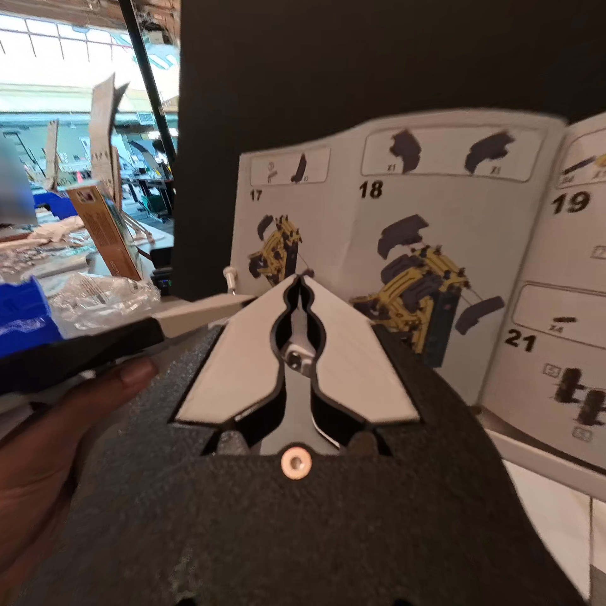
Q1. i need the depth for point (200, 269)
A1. 234 mm.

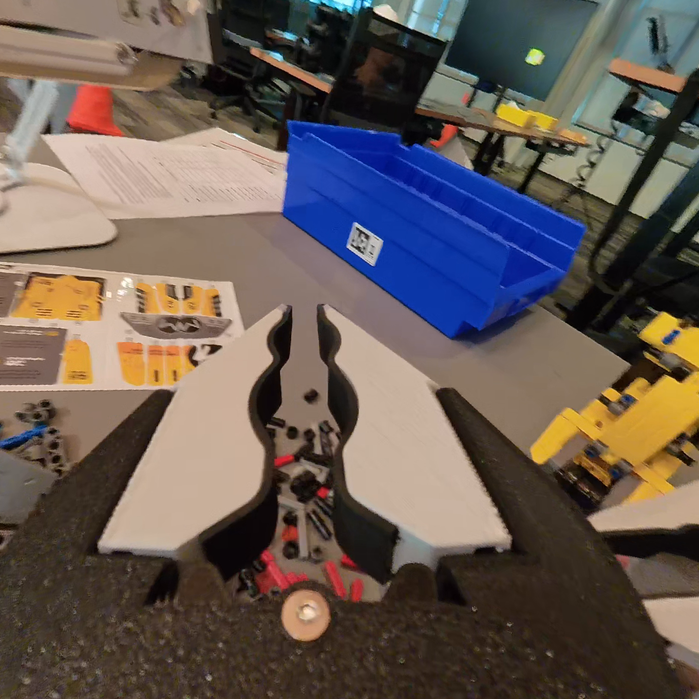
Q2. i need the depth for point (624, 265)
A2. 1498 mm.

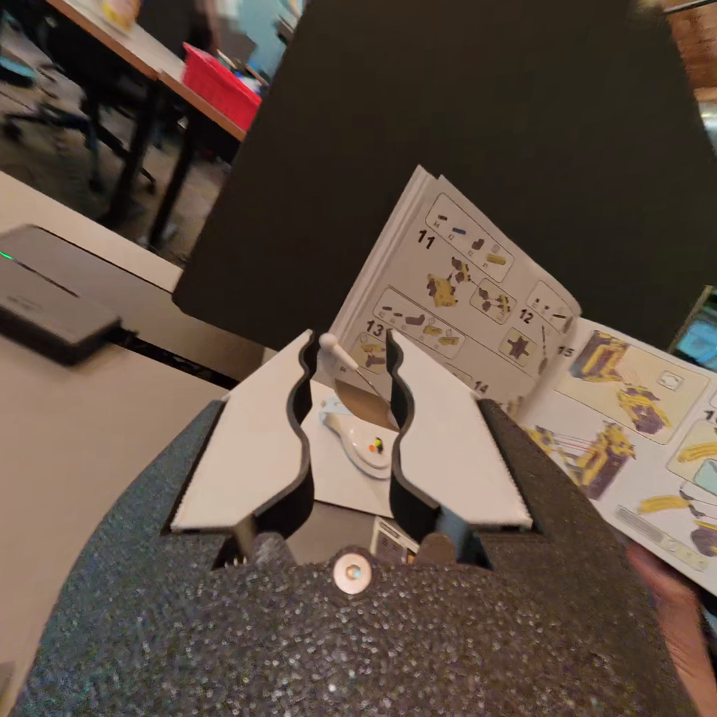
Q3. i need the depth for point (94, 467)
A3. 207 mm.

